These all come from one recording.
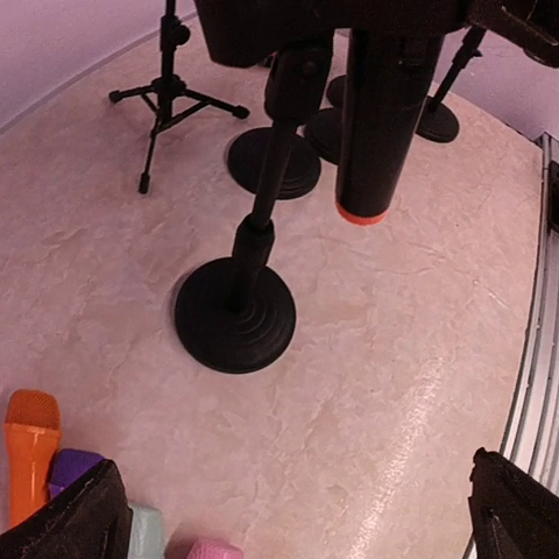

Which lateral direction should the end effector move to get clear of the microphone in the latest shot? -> Left.
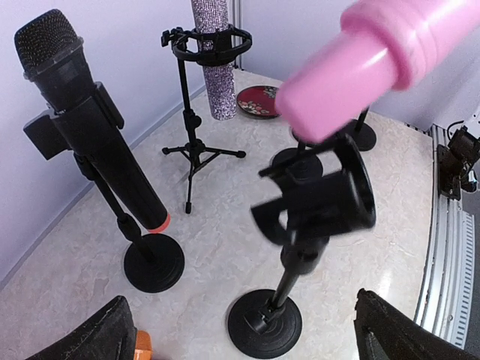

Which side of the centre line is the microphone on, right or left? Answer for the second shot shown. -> Left.
